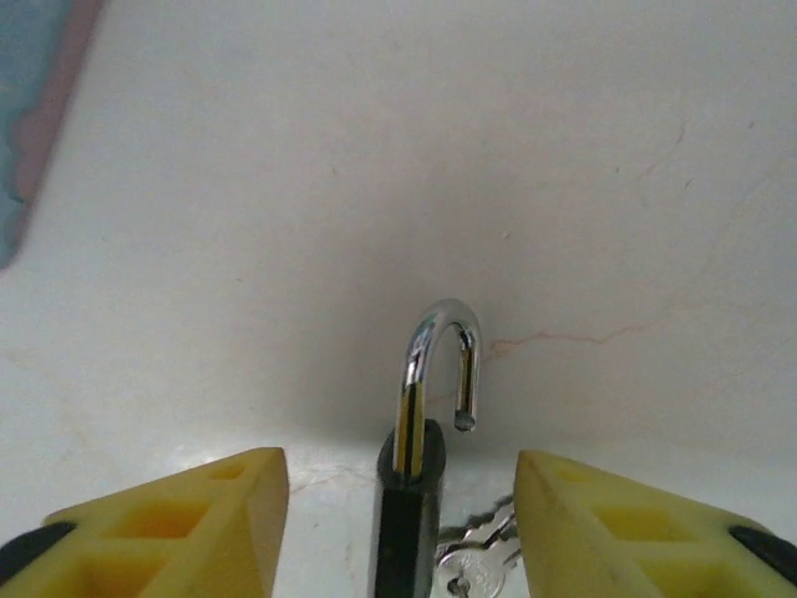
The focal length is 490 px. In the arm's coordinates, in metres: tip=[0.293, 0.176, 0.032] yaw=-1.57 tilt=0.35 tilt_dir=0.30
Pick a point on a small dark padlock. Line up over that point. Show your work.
Small dark padlock: at (411, 466)
Where the gripper would land: (403, 474)
Error right in the picture: about 0.002 m
Error up in the picture: about 0.004 m
Picture right, in the arm's axes = (cos(yaw), sin(yaw)) = (cos(-1.57), sin(-1.57)) = (0.001, -1.000)
Picture up, in the arm's axes = (-sin(yaw), cos(yaw)) = (1.000, 0.001)
Move = error right * picture right + error up * picture up = 0.002 * (0.001, -1.000) + 0.004 * (1.000, 0.001) = (0.004, -0.002) m
Goal = tip + move = (0.293, 0.176) + (0.004, -0.002) = (0.297, 0.174) m
Distance to move = sqrt(0.004^2 + (-0.002)^2) = 0.004 m
Already lined up (within 0.02 m)? 0.004 < 0.02, so yes
